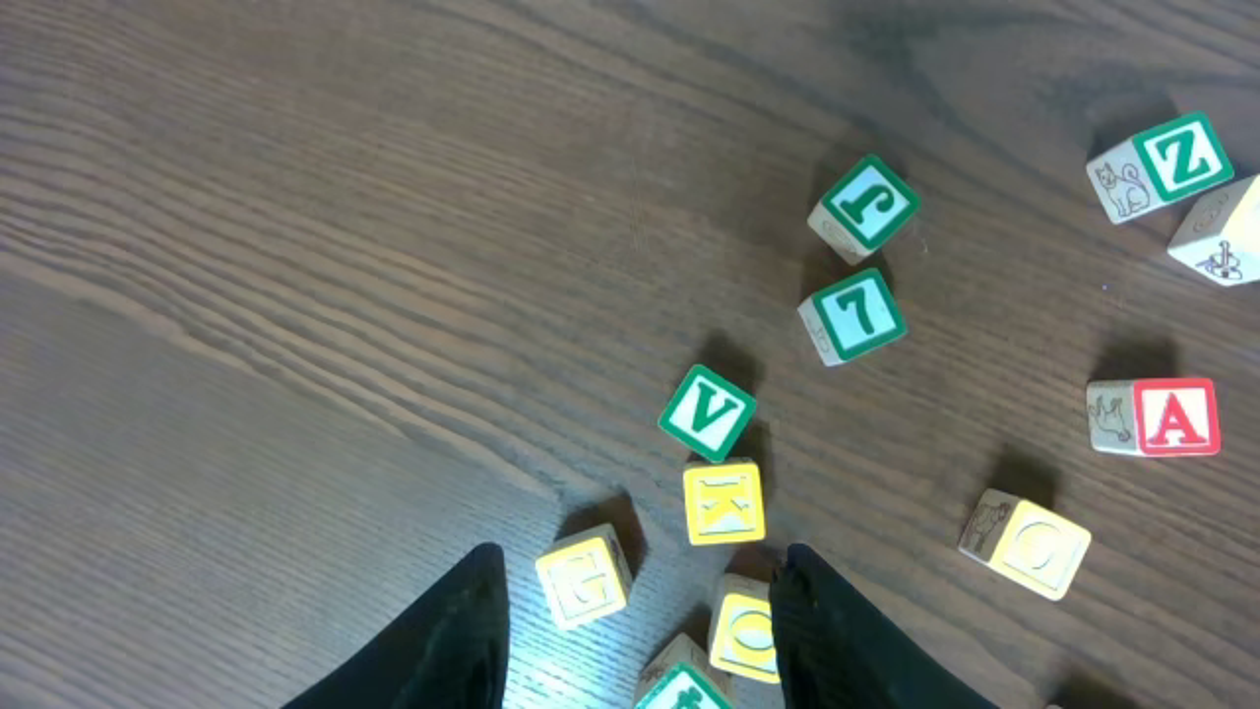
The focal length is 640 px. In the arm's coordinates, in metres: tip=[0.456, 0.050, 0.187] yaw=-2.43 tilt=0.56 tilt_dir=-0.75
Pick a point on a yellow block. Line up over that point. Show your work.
Yellow block: at (719, 485)
Spot straight below the gripper: (659, 474)
Error right in the image ~ 0.025 m
Error up in the image ~ -0.002 m
Image right, in the arm's axes = (cos(yaw), sin(yaw)) = (cos(-2.43), sin(-2.43)) = (-0.757, -0.653)
Image up, in the arm's axes = (-sin(yaw), cos(yaw)) = (0.653, -0.757)
Move = error right * image right + error up * image up = 0.025 * (-0.757, -0.653) + (-0.002) * (0.653, -0.757) = (-0.020, -0.015) m
New position = tip + move = (0.456, 0.050) + (-0.020, -0.015) = (0.436, 0.035) m
Length of the move = sqrt((-0.020)**2 + (-0.015)**2) = 0.025 m
Already lined up (within 0.02 m)? 0.025 >= 0.02, so no
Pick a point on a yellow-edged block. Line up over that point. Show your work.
Yellow-edged block: at (583, 572)
Spot straight below the gripper: (659, 474)
Error right in the image ~ -0.029 m
Error up in the image ~ -0.037 m
Image right, in the arm's axes = (cos(yaw), sin(yaw)) = (cos(-2.43), sin(-2.43)) = (-0.757, -0.653)
Image up, in the arm's axes = (-sin(yaw), cos(yaw)) = (0.653, -0.757)
Move = error right * image right + error up * image up = -0.029 * (-0.757, -0.653) + (-0.037) * (0.653, -0.757) = (-0.002, 0.047) m
New position = tip + move = (0.456, 0.050) + (-0.002, 0.047) = (0.454, 0.097) m
Length of the move = sqrt((-0.002)**2 + 0.047**2) = 0.047 m
Already lined up (within 0.02 m)? 0.047 >= 0.02, so no
